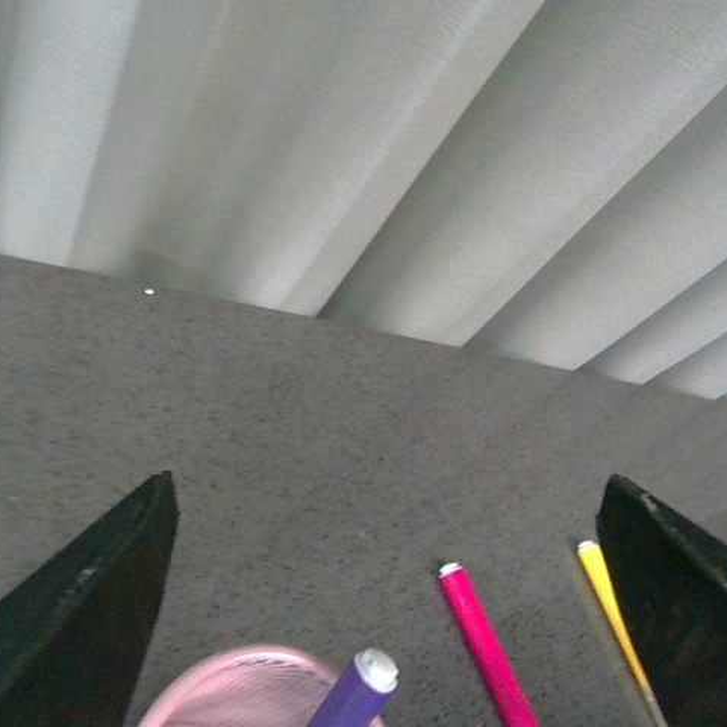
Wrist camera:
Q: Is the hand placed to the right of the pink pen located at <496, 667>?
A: no
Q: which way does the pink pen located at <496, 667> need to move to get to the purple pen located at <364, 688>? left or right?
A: left
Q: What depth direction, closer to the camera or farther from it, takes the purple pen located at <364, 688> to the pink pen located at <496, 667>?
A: farther
